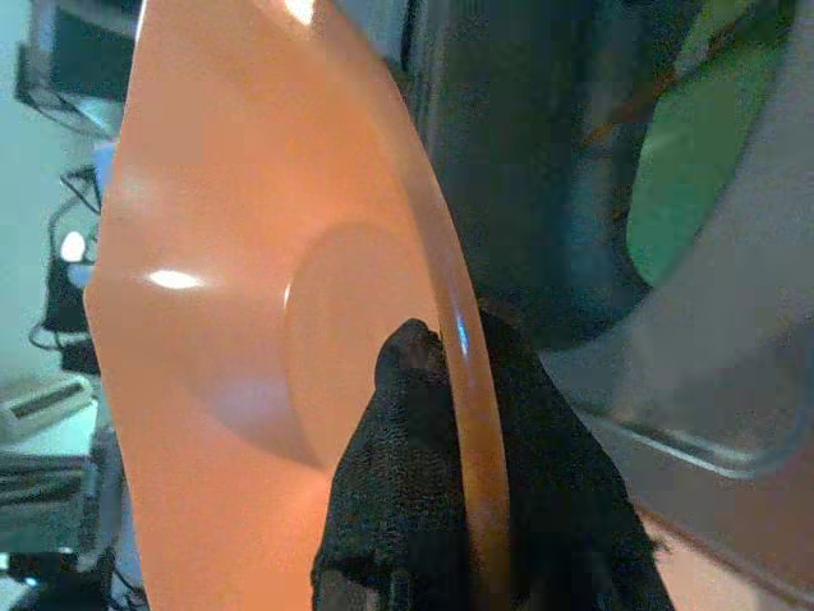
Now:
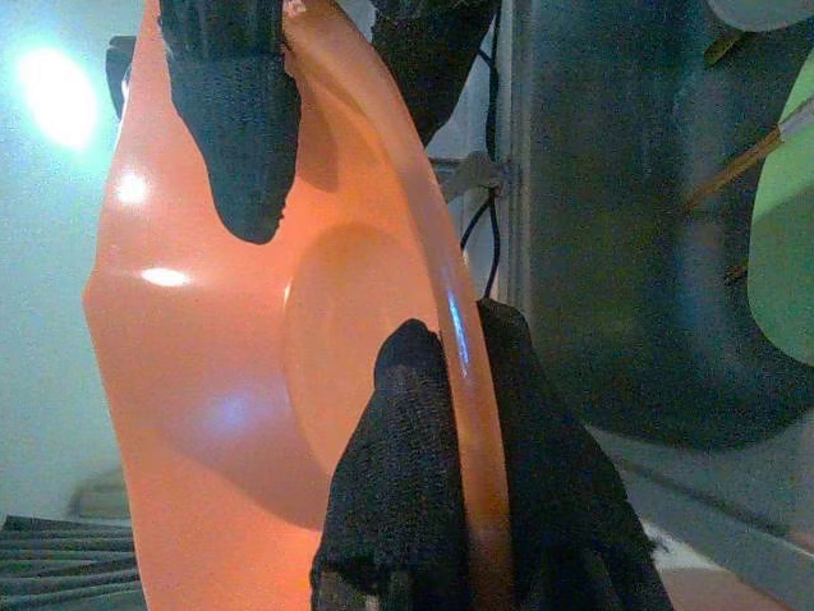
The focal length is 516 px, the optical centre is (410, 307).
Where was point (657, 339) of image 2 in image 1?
[543, 268]
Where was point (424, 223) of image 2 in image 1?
moved
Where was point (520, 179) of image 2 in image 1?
[429, 95]
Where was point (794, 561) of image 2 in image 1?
[618, 440]
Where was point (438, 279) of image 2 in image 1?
moved
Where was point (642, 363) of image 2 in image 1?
[526, 289]
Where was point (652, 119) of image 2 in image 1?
[564, 49]
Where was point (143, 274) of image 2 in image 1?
moved
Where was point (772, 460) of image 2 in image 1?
[614, 350]
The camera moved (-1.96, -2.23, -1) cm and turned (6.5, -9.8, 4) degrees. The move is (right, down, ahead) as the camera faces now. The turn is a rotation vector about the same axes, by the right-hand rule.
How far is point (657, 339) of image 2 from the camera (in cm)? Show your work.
Same point in image 1: (543, 268)
Lens distortion: small
With the camera's turn undone = (543, 268) rotated by (-6.5, 9.8, -4) degrees = (641, 313)
Parallax in y = 313 − 339 = -26 px
Pixels from centre = 313 − 307 = 6 px
Depth = (focal length × move down − pixels from centre × move ahead) ÷ parallax = (516 × (-2.23) − 6 × (-1)) ÷ (-26) = (-1150.68 − (-6)) ÷ (-26) = -1144.68 ÷ (-26) = 44.0 cm
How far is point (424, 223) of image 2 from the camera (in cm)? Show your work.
Same point in image 1: it moved, so can't triangulate
Estimated depth ≈ 7.2 cm
